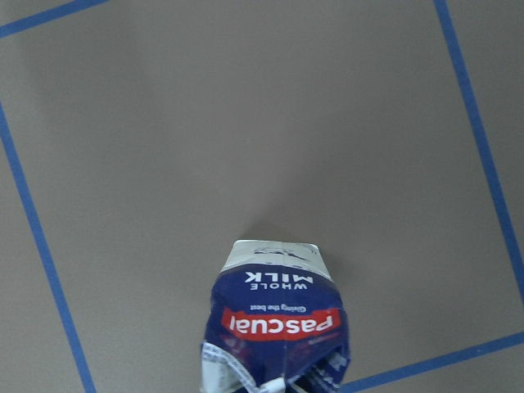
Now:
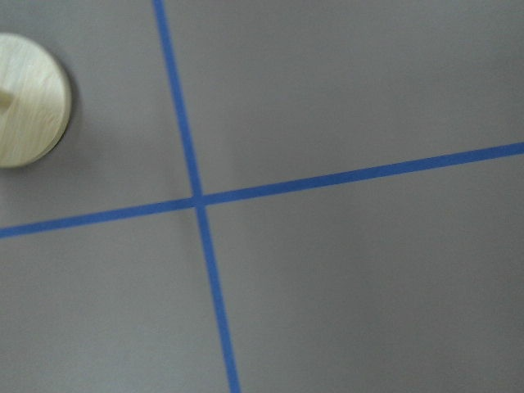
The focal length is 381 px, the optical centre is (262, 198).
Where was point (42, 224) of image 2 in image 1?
out of view
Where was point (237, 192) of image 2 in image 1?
[12, 25]
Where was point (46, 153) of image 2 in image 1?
out of view
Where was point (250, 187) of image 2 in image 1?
[24, 18]
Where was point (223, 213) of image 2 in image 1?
[2, 49]
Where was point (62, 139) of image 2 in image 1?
out of view
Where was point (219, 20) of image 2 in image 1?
out of view
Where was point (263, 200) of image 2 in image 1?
[39, 28]
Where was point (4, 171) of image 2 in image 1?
out of view
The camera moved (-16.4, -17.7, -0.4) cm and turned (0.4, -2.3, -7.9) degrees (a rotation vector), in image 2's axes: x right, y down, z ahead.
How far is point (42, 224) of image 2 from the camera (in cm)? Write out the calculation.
Match in image 1: out of view, so can't triangulate
Estimated depth ≈ 37.1 cm
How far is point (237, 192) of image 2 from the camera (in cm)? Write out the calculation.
Match in image 1: (12, 25)
Lens distortion: small
With the camera's turn undone = (12, 25) rotated by (-0.4, 2.3, 7.9) degrees = (59, 1)
Parallax in y = 1 − 192 = -191 px
Pixels from centre = 1 − 198 = -197 px
Depth = (focal length × move down − pixels from centre × move ahead) ÷ parallax = (381 × (-17.7) − (-197) × (-0.4)) ÷ (-191) = (-6743.7 − 78.8) ÷ (-191) = -6822.5 ÷ (-191) = 35.7 cm
